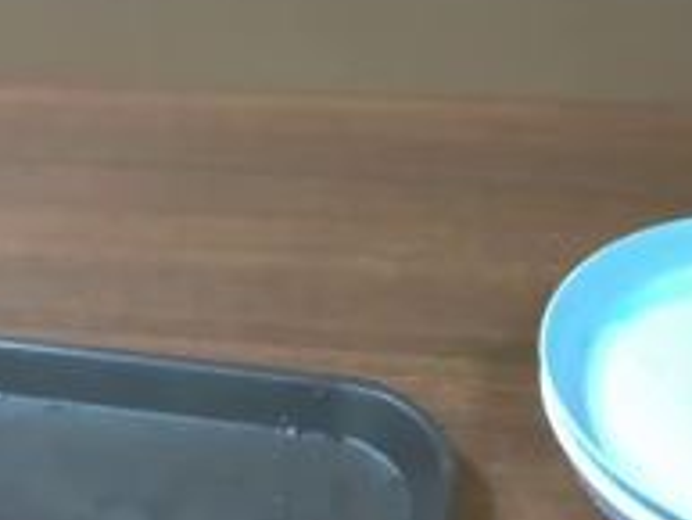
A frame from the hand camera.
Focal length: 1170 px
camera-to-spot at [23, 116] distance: 25 inches
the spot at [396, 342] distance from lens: 17 inches
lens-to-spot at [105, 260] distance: 20 inches
